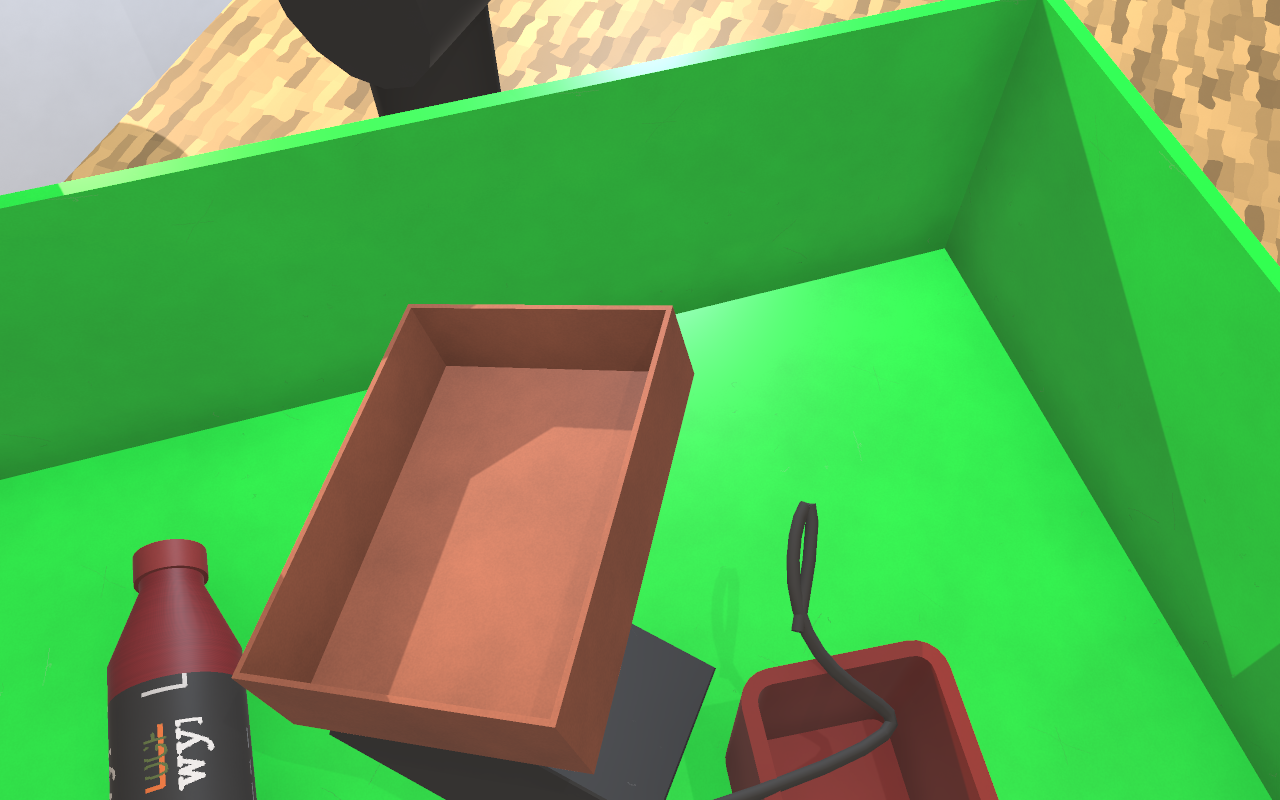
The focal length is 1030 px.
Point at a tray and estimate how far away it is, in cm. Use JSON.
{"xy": [482, 534], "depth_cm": 37.6}
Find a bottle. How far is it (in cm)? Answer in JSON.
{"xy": [177, 688], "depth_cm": 40.0}
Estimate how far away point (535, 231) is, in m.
0.47
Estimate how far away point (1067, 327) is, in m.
0.48
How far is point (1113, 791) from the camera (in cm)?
42.6
